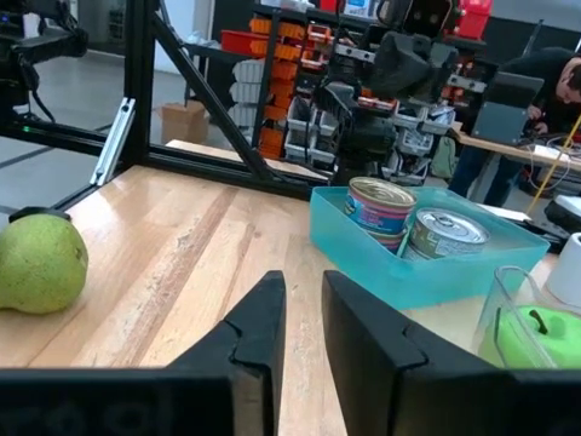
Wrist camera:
Question: Horizontally in the frame, is the hand to the right or left of the green apple? Return JSON.
Answer: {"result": "left"}

Question: In the photo, is the pear right or left of the green apple? Return JSON.
Answer: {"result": "left"}

Question: If the gripper travels 28 cm the way it's pointing, do its fingertips stop short of the point level with the pear? Return JSON.
Answer: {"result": false}

Question: which way vertically in the image should the gripper go to back away from the green apple, down or up? Return JSON.
Answer: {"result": "up"}

